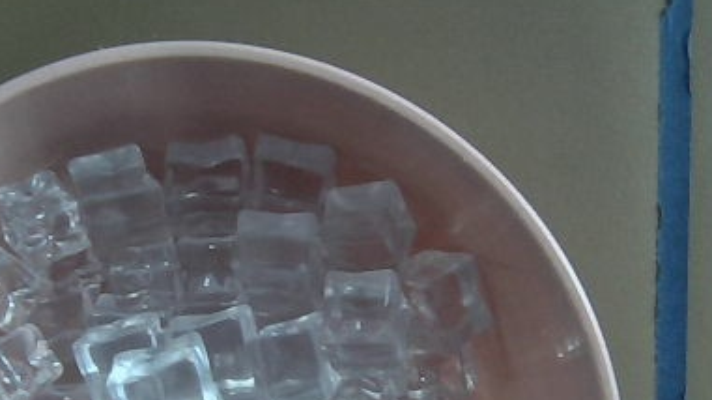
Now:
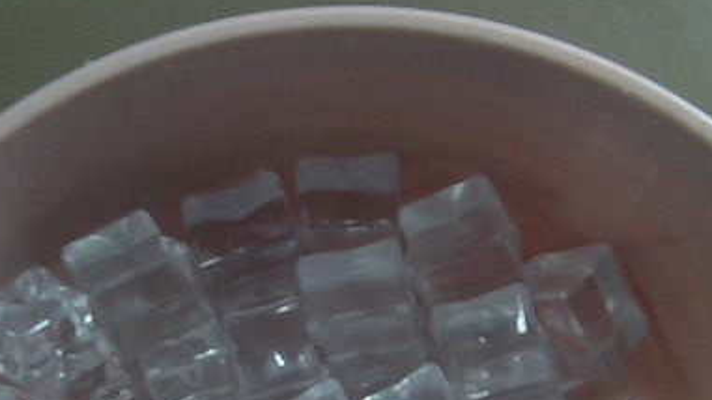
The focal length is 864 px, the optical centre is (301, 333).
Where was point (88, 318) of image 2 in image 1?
[77, 218]
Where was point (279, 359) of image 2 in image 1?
[207, 282]
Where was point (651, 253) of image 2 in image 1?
[497, 270]
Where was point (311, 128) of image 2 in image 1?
[270, 117]
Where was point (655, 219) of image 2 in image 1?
[497, 247]
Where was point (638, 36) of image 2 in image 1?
[572, 89]
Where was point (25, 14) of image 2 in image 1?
out of view
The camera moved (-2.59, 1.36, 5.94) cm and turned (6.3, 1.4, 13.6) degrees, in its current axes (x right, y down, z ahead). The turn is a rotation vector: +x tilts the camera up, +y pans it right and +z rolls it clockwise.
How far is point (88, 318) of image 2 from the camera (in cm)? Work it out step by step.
Match in image 1: (77, 218)
Lens distortion: small
Corrected for the turn = (77, 218) rotated by (-6.3, -1.4, -13.6) degrees = (46, 371)
Parallax in y = 371 − 318 = 53 px
Pixels from centre = 371 − 333 = 38 px
Depth = (focal length × move down − pixels from centre × move ahead) / parallax = (864 × 1.36 − 38 × 5.94) / 53 = (1175.04 − 225.72) / 53 = 949.32 / 53 = 17.9 cm
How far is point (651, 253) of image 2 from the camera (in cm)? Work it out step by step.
Match in image 1: (497, 270)
Lens distortion: small
Corrected for the turn = (497, 270) rotated by (-6.3, -1.4, -13.6) degrees = (465, 323)
Parallax in x = 465 − 651 = -186 px
Pixels from centre = 465 − 301 = 164 px
Depth = (focal length × move right − pixels from centre × move ahead) / parallax = (864 × (-2.59) − 164 × 5.94) / (-186) = (-2237.76 − 974.16) / (-186) = -3211.92 / (-186) = 17.3 cm
